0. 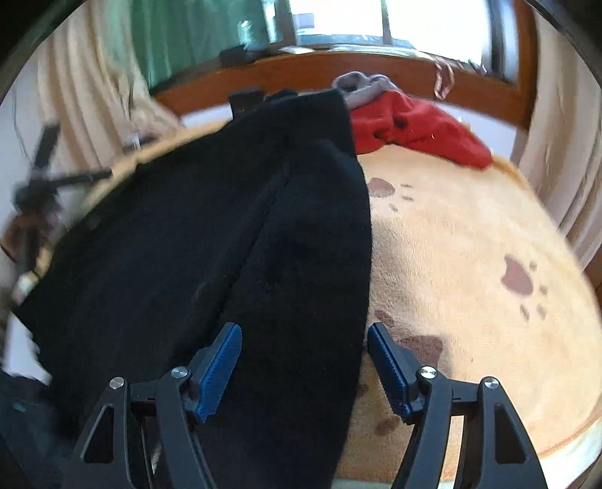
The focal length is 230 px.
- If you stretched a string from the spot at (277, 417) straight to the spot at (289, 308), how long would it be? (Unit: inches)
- 2.4 inches
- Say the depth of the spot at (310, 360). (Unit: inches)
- 4.4 inches
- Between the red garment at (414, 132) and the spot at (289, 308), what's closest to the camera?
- The spot at (289, 308)
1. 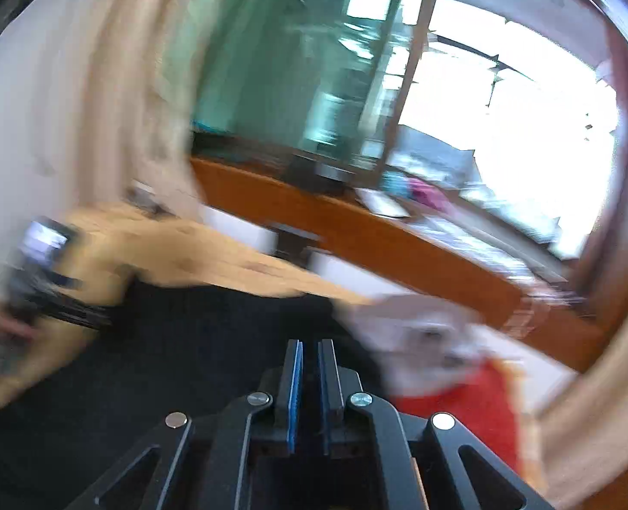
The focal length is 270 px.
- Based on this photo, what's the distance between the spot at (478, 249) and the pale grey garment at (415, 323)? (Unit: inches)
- 9.6 inches
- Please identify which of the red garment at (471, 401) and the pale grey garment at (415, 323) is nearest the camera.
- The red garment
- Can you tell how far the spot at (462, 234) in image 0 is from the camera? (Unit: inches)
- 6.8 inches
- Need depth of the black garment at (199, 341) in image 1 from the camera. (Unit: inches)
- 11.1 inches
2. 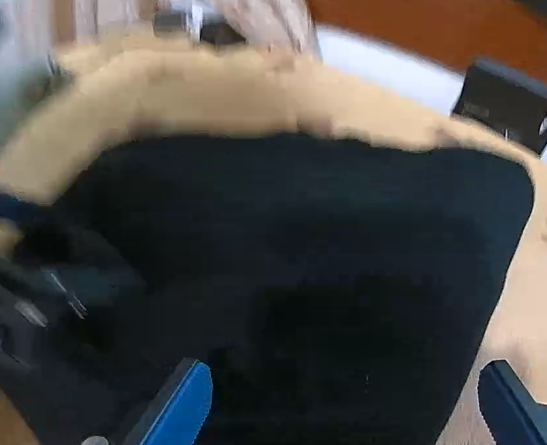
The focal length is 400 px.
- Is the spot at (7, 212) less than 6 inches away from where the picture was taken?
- No
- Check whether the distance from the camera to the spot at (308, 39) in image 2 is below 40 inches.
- Yes
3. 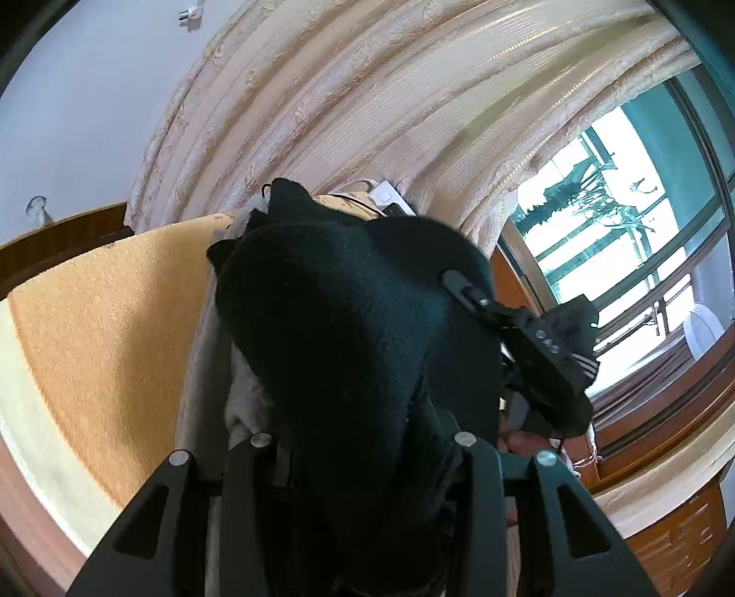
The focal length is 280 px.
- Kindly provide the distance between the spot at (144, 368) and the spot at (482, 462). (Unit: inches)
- 6.5 inches
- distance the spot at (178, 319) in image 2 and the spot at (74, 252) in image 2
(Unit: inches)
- 2.3 inches
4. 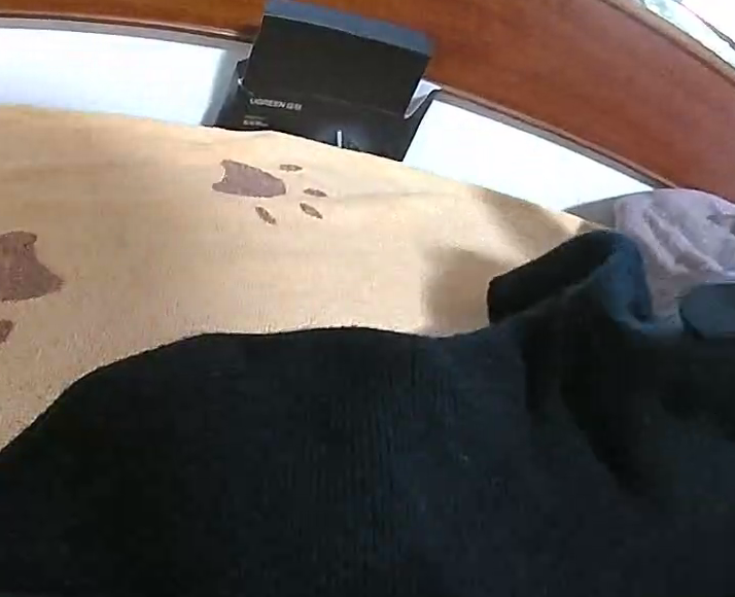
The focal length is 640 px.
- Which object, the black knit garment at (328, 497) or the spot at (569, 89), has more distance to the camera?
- The spot at (569, 89)
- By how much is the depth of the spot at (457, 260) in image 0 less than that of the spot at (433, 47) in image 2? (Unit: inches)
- 10.3 inches
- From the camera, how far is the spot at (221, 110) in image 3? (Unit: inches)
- 17.9 inches
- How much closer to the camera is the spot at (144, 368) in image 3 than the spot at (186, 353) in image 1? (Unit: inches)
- 5.7 inches
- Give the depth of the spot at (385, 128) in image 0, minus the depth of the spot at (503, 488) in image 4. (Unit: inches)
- 4.6 inches
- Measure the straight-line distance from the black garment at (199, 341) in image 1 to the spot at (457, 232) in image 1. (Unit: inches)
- 19.3 inches
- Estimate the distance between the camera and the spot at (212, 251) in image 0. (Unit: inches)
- 6.8 inches
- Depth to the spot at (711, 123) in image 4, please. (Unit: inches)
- 16.3 inches
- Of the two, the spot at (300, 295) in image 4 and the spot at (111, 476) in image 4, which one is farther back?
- The spot at (300, 295) in image 4
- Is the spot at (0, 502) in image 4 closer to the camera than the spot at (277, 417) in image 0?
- No
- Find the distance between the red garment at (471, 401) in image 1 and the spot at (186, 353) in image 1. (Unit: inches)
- 13.5 inches
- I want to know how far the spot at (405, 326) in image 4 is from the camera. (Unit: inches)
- 9.4 inches
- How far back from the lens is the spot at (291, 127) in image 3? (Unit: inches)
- 19.4 inches
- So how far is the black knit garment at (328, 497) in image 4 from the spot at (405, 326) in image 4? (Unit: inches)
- 4.4 inches
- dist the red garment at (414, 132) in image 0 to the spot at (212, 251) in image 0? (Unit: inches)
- 12.0 inches
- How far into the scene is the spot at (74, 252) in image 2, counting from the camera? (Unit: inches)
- 6.7 inches
